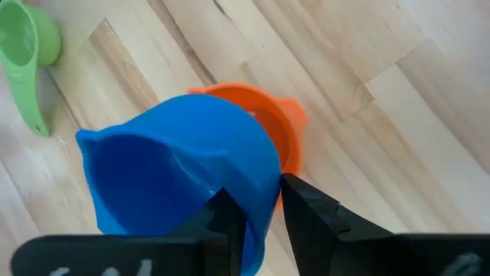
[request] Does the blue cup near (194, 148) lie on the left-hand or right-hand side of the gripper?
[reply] left
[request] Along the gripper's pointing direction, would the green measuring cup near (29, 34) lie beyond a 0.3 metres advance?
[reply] No.
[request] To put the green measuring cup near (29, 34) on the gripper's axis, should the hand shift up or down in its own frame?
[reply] Up.
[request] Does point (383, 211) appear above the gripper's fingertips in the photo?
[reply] No.
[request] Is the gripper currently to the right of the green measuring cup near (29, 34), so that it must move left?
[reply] Yes.
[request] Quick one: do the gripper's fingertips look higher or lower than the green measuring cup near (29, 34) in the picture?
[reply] Lower.
